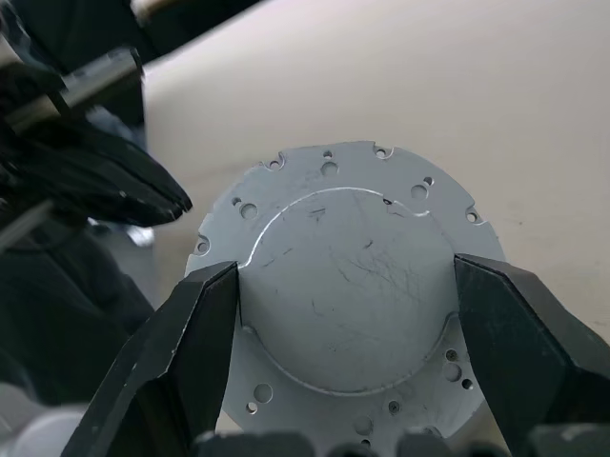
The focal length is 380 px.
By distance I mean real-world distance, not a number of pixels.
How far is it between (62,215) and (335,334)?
0.13 metres

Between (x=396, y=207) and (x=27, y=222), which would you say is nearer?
(x=396, y=207)

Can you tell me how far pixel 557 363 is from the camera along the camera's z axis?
6.1 cm

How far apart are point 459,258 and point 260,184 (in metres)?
0.06

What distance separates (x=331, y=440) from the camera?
0.09 meters

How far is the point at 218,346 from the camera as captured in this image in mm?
82

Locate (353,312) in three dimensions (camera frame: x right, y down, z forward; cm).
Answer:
(1.3, 2.1, 9.4)

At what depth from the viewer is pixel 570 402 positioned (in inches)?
2.37

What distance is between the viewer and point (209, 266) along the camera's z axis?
10.2 centimetres

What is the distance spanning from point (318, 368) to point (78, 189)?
108mm

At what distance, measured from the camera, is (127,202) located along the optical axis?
13.4cm

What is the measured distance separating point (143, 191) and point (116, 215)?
14mm

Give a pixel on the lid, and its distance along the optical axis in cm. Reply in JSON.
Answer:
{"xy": [348, 290], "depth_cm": 9.6}

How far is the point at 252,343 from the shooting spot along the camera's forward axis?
0.10 m

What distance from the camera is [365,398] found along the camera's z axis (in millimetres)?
92

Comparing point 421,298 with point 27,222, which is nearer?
point 421,298

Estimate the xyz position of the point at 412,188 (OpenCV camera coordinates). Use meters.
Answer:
(0.032, -0.011, 0.106)
